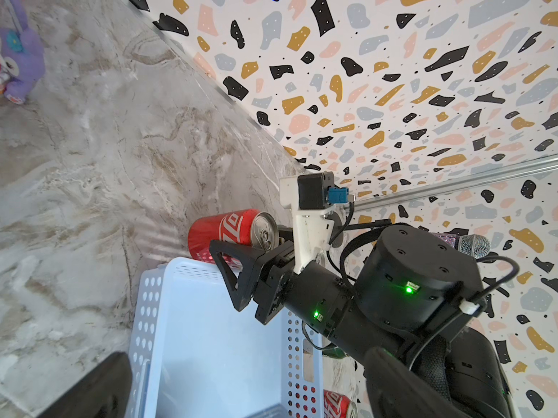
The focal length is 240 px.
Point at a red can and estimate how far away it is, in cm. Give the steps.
Position in the image: (338, 407)
Edges: (323, 410), (356, 410)
Size in pixels = 356 − 323 = 33 px
True size ≈ 6.1 cm
Depth = focal length × true size ÷ size in pixels = 240 × 6.1 ÷ 33 = 44.4 cm
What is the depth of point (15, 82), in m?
0.21
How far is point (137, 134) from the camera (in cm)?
32.2
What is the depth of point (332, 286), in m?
0.22
